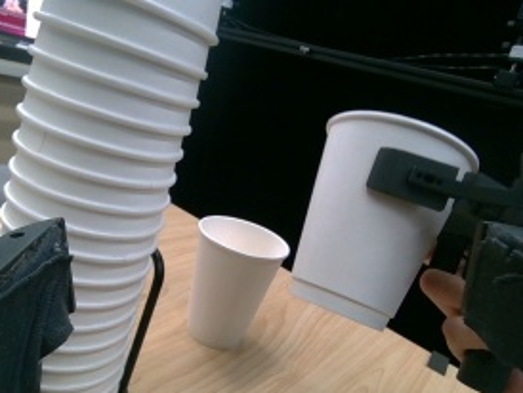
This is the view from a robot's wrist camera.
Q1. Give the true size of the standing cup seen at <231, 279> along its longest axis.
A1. 13 cm.

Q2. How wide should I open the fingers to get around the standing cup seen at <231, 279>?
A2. 7 cm.

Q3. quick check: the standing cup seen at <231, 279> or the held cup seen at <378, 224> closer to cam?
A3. The held cup.

